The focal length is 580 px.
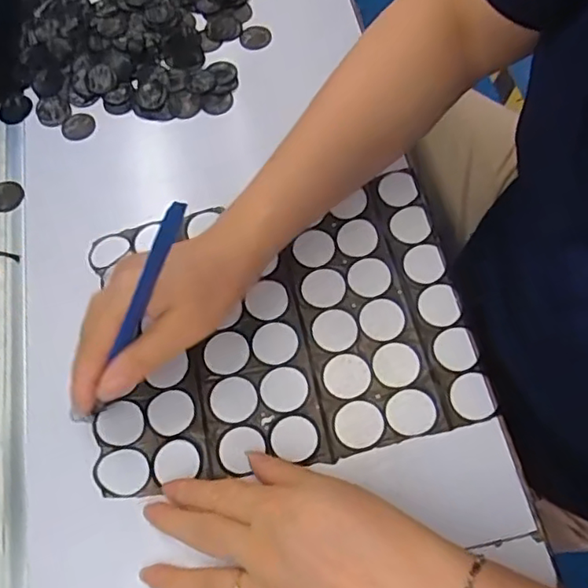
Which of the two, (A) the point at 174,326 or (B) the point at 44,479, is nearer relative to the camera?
(A) the point at 174,326

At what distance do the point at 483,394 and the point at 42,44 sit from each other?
470mm

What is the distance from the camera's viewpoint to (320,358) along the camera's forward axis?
0.39 metres

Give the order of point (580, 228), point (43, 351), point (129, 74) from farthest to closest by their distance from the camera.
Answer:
point (129, 74) → point (43, 351) → point (580, 228)

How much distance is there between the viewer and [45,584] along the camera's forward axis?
0.34m

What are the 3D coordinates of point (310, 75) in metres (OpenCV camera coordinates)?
(0.014, -0.188, 0.499)

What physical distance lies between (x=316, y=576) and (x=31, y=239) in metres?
0.32

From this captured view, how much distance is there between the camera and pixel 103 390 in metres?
0.33

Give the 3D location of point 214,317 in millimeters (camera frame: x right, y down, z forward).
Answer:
(-45, 13, 334)

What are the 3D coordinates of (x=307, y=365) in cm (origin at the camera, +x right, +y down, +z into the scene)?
(0.9, 4.8, 38.7)

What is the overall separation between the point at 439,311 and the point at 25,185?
13.06 inches

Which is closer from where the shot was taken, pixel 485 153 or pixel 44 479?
pixel 44 479

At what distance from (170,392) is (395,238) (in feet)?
0.63

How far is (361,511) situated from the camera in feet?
0.96

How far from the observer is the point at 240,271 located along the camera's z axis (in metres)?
0.34

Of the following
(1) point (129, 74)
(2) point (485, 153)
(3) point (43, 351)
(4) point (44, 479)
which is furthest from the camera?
(2) point (485, 153)

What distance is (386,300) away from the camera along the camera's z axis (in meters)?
0.40

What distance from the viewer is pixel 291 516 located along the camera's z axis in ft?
0.96

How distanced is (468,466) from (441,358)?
0.07 m

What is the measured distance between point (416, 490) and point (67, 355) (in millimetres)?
248

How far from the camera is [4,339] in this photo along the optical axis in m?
0.41

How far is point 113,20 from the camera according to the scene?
52.2 cm

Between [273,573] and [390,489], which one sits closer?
[273,573]
